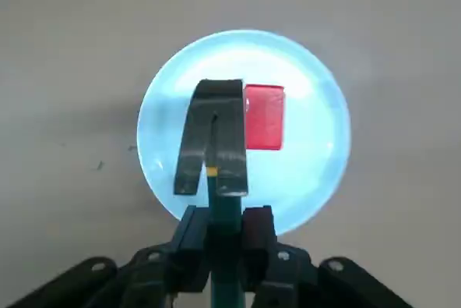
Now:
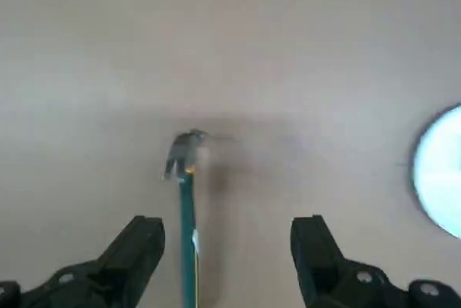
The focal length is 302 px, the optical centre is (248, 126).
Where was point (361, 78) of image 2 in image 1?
[53, 30]
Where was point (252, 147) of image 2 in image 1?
out of view
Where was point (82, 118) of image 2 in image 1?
out of view
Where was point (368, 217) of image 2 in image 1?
[108, 231]
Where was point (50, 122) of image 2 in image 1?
out of view
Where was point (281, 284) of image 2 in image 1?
out of view
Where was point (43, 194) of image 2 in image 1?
out of view
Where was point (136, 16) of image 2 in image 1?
out of view
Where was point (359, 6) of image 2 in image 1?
out of view
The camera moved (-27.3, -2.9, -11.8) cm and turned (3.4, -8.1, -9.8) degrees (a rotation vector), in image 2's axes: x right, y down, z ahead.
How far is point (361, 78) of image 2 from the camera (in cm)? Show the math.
Match in image 1: (53, 30)
Lens distortion: small
Corrected for the turn = (53, 30) rotated by (-3.4, 8.1, 9.8) degrees = (127, 30)
Parallax in x = 127 - 361 = -234 px
Pixels from centre = 127 - 248 = -121 px
Depth = (focal length × move right - pixels from centre × move ahead) / parallax = (302 × (-27.3) - (-121) × (-11.8)) / (-234) = (-8244.6 - 1427.8) / (-234) = -9672.4 / (-234) = 41.3 cm
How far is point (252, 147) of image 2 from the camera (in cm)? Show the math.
Match in image 1: out of view, so can't triangulate
Depth by eye ≈ 42.3 cm
